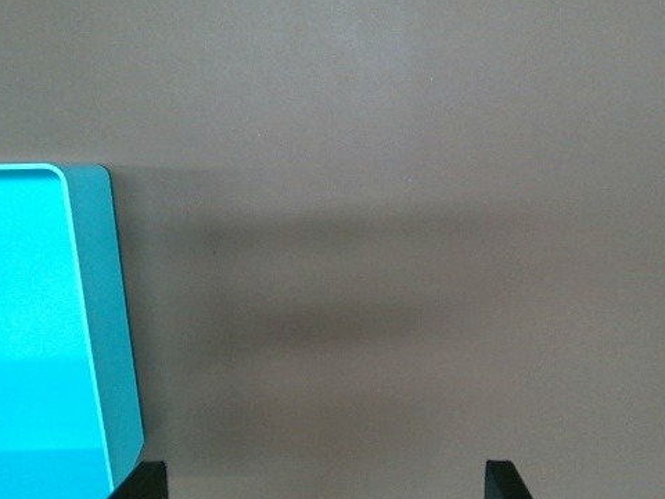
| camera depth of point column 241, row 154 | 0.500 m |
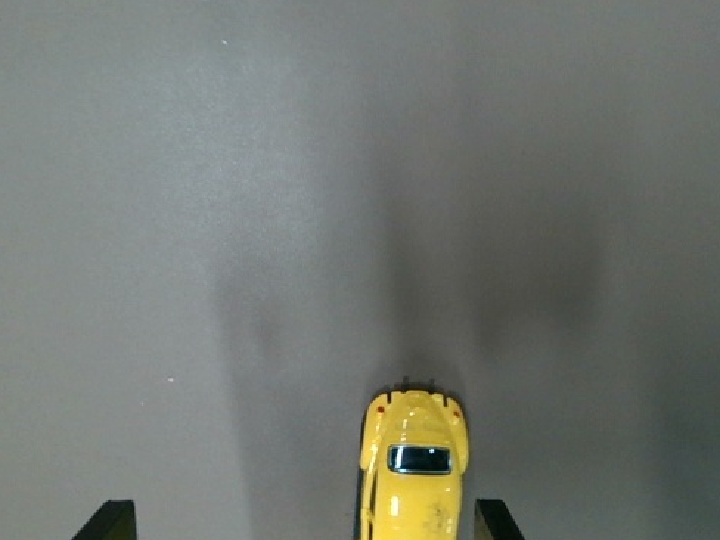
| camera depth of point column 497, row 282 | 0.242 m |
